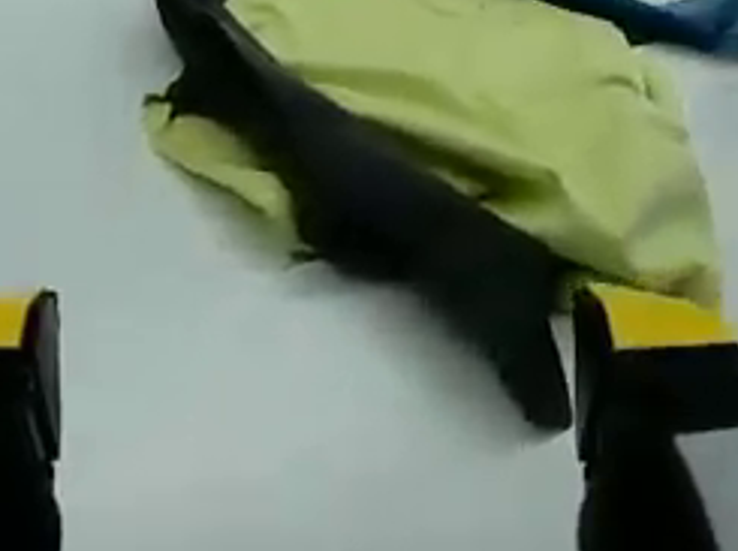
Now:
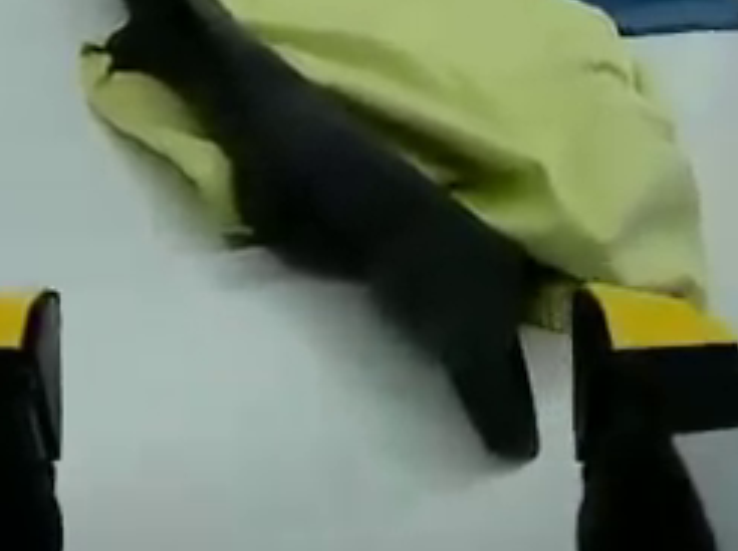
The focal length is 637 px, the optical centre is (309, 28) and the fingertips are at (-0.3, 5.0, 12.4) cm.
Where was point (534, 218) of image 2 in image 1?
[555, 220]
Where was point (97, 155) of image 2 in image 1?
[162, 193]
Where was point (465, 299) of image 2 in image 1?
[501, 296]
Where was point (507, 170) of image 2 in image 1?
[529, 179]
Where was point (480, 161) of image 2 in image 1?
[505, 173]
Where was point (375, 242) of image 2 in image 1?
[419, 249]
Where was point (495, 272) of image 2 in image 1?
[525, 270]
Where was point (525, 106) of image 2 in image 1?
[544, 121]
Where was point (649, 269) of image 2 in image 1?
[661, 256]
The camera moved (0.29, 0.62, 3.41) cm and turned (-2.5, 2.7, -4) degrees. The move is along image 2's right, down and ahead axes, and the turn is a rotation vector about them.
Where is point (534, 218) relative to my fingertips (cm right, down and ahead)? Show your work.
Same point in image 1: (555, 220)
Lens distortion: too large to triangulate
Depth ≈ 20.3 cm
Right of the camera ≈ 7.7 cm
Down from the camera ≈ 6.5 cm
From the fingertips = (right, down, depth) - fingertips = (7.7, 6.5, 20.3) - (-0.3, 5.0, 12.4) = (8.0, 1.5, 7.9) cm
Between the fingers? no
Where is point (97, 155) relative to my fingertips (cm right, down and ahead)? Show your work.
Same point in image 1: (162, 193)
Lens distortion: too large to triangulate
Depth ≈ 23.4 cm
Right of the camera ≈ -8.2 cm
Down from the camera ≈ 4.9 cm
From the fingertips = (right, down, depth) - fingertips = (-8.2, 4.9, 23.4) - (-0.3, 5.0, 12.4) = (-7.9, -0.1, 11.0) cm
Between the fingers? no
